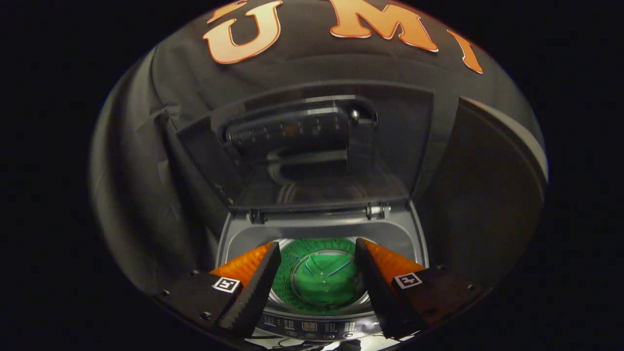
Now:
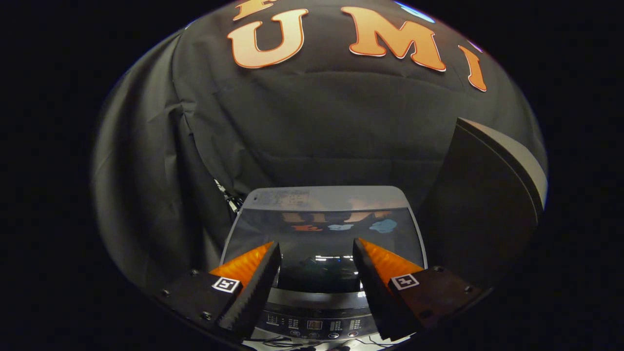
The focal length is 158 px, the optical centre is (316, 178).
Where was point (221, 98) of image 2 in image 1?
[205, 97]
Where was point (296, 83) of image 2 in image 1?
[276, 74]
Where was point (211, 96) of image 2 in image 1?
[196, 97]
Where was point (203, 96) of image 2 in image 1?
[188, 98]
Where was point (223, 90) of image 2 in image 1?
[206, 89]
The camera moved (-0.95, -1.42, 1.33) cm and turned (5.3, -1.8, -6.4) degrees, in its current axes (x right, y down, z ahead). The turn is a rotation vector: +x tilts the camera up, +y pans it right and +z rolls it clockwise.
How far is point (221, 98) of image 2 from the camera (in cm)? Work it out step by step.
Match in image 1: (205, 97)
Lens distortion: too large to triangulate
Depth by eye ≈ 40.5 cm
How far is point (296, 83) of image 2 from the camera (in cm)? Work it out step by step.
Match in image 1: (276, 74)
Lens distortion: too large to triangulate
Depth by eye ≈ 37.1 cm
